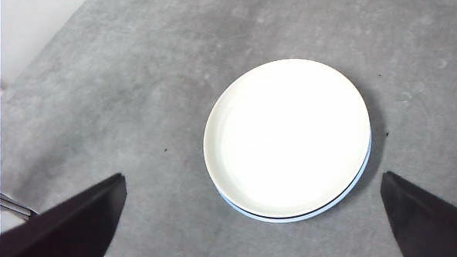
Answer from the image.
1. the blue plate crescent or the white plate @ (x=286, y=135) closer to fingers
The blue plate crescent
